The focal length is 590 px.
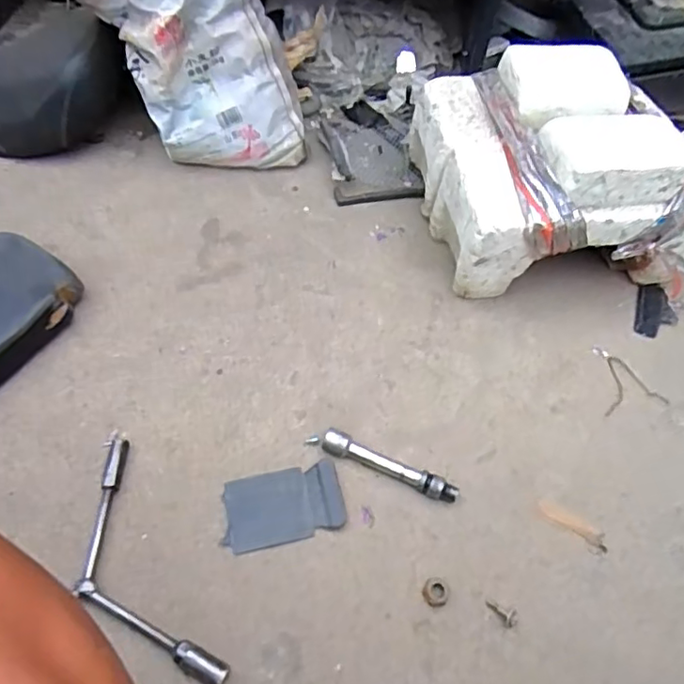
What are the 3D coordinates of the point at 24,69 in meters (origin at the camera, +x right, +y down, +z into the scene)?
(-0.431, -0.371, 0.778)

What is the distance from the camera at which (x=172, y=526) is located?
1.804 ft

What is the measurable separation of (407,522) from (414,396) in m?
0.14

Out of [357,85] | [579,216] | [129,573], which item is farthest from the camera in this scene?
[357,85]

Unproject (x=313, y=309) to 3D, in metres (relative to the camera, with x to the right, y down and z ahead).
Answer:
(-0.034, -0.039, 0.694)

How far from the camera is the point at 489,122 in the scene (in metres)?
0.68

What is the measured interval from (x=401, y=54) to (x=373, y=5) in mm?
123

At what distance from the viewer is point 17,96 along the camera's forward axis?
0.78 meters

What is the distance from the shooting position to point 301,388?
2.096 ft

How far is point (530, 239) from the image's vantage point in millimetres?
630

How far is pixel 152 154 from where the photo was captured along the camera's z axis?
2.732 feet

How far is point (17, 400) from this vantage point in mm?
603

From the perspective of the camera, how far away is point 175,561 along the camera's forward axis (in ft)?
1.76

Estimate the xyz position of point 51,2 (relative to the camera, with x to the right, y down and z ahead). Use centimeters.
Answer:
(-49.9, -58.3, 97.7)

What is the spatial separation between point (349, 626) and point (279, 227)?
1.539 ft

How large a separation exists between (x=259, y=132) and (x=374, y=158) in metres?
0.17

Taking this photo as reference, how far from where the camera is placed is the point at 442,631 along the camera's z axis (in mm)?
523

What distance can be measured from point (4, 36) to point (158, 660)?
92.2cm

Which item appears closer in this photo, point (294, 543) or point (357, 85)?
point (294, 543)

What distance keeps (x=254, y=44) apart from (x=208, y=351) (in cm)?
39.7

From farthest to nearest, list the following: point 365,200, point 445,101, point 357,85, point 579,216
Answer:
point 357,85 → point 365,200 → point 445,101 → point 579,216

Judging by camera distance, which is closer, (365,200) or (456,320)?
(456,320)

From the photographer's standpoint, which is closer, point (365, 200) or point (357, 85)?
point (365, 200)
